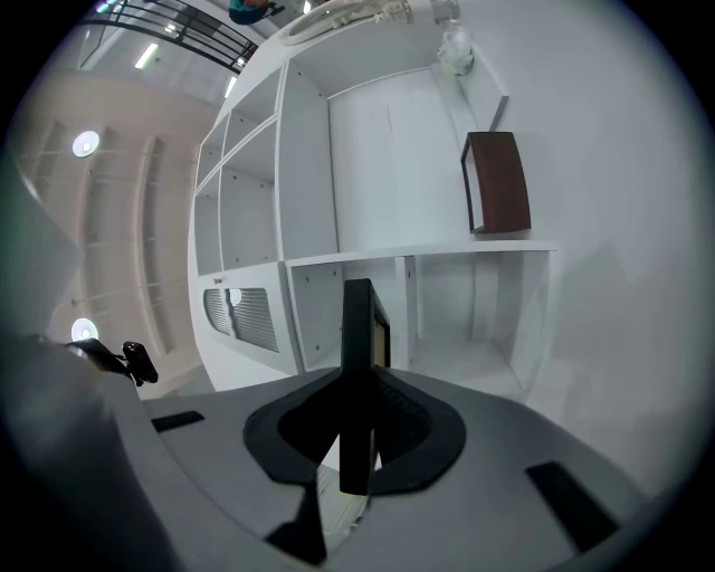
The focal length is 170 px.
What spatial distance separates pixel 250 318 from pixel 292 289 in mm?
220

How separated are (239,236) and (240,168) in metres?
0.270

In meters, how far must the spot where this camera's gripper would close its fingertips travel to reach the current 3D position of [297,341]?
0.338

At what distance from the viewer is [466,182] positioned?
356mm

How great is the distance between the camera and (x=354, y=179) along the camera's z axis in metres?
0.523

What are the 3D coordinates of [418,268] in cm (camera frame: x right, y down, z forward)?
(17.5, -4.8, 49.2)

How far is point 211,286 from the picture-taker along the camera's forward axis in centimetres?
53.5

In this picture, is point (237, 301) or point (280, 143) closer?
point (280, 143)

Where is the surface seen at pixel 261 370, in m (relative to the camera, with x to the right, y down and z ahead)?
(-0.578, 0.505, 0.850)

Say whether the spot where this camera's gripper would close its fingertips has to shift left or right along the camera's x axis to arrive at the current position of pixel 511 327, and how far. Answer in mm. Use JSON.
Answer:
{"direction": "right", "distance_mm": 370}

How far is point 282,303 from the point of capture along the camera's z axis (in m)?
0.369

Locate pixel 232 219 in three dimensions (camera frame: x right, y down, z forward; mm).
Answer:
(-470, -241, 515)

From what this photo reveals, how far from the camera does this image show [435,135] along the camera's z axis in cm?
39.1

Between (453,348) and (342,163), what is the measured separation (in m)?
0.703

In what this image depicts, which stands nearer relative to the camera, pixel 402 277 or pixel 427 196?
pixel 402 277

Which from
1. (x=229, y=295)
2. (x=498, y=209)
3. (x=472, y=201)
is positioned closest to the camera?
(x=498, y=209)

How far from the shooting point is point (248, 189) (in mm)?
558

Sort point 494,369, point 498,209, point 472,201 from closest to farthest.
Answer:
1. point 498,209
2. point 494,369
3. point 472,201

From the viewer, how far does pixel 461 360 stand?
366mm

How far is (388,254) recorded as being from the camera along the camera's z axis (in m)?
0.273

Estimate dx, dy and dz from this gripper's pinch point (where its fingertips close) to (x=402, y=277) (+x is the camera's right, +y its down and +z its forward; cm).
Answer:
(7.6, -6.5, 16.3)

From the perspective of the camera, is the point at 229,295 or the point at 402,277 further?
the point at 229,295

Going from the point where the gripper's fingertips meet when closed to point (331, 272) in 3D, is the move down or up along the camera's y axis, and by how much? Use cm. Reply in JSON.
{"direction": "up", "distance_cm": 9.2}

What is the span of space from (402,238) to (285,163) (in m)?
0.388

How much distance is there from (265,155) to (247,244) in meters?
0.335

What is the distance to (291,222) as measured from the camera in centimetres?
38.3

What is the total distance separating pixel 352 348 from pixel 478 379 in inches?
14.04
